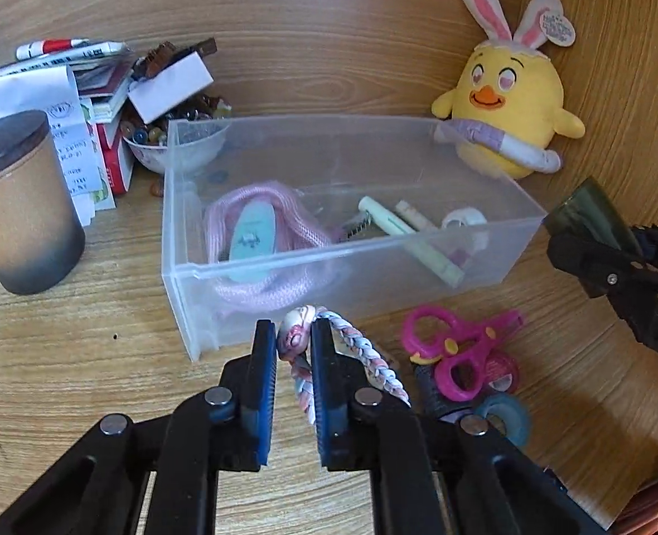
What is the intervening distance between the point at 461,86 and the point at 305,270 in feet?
1.177

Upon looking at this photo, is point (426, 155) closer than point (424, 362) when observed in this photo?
No

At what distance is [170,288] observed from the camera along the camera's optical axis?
135 mm

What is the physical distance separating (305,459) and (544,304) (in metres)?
0.235

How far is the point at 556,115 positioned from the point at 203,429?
424 mm

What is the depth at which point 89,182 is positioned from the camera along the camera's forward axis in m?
0.236

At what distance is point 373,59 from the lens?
359 mm

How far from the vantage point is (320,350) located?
0.098m

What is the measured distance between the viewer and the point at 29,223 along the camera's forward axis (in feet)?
0.505

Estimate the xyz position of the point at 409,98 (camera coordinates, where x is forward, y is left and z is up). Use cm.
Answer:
(41.6, -11.3, 22.5)

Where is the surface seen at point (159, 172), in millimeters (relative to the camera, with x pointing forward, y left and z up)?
(278, 155, 87)

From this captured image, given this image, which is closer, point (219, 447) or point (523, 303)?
point (219, 447)

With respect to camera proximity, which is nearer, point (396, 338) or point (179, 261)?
point (179, 261)

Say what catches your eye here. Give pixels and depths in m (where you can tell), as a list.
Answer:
- pastel braided cord (367,357)
- brown lidded mug (16,201): 0.139 m
- yellow chick plush (507,106): 0.315 m
- pink cord (289,218)
- green pump bottle (590,212)
- clear plastic bin (462,251)

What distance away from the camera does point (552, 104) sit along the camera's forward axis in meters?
0.298

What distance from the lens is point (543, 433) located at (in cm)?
17.8

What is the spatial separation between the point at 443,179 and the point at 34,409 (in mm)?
389

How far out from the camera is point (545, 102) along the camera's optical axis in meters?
0.298
